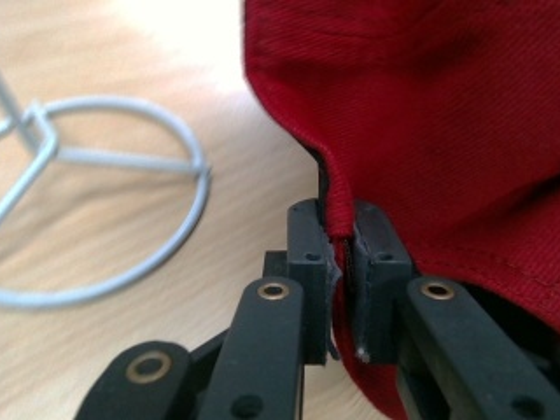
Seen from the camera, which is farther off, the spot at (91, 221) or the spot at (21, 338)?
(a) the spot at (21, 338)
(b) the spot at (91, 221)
b
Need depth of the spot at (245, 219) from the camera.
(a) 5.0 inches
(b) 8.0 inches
b
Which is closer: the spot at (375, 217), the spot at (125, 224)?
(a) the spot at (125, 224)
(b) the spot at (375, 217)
b
